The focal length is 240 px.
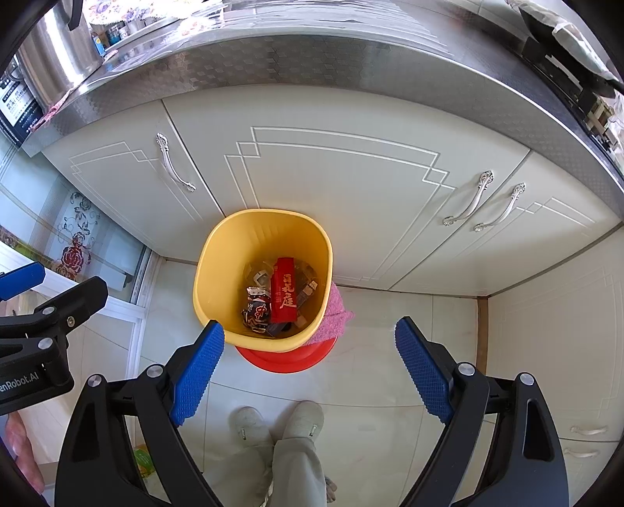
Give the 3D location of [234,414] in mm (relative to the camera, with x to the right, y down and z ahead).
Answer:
(-267, 554, 678)

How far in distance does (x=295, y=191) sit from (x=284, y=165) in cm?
5.7

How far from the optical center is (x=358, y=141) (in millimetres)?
236

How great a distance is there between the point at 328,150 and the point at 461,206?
0.21 meters

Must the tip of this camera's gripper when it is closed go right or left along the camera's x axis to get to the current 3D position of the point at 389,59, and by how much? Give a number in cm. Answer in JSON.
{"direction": "right", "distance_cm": 5.8}

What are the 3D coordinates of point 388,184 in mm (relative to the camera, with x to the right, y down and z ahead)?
(102, -96, 296)

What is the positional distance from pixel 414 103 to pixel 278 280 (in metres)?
0.42

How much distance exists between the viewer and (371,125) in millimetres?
212

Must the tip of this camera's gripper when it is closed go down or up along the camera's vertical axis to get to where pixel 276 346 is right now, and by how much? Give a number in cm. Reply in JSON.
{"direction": "down", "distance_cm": 8.7}

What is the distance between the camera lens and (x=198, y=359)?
0.08 m

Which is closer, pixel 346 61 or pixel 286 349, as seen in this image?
pixel 346 61

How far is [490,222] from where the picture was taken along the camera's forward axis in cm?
30.5

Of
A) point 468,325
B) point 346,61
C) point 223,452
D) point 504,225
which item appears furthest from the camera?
point 468,325

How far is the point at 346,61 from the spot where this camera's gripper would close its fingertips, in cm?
18.8

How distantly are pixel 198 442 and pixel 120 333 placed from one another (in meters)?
0.57

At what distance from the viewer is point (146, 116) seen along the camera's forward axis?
0.21 metres

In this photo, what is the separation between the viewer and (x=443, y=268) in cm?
53.9

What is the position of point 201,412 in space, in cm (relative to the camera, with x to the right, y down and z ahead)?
(-40.4, 57.4, 67.8)

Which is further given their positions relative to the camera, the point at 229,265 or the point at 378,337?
the point at 378,337

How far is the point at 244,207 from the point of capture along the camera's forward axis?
1.369 ft

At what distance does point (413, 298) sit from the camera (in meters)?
0.82

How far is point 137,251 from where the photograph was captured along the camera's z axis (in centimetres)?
82.3

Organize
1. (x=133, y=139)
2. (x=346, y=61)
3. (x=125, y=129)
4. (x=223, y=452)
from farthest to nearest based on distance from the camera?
(x=223, y=452) > (x=133, y=139) > (x=125, y=129) > (x=346, y=61)

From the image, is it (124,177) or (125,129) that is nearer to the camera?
(125,129)

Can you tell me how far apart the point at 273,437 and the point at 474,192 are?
0.89 meters

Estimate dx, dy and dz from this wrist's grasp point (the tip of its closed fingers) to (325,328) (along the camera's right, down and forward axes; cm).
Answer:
(3.2, 13.3, 41.8)

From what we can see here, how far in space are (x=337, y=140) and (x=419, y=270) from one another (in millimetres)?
444
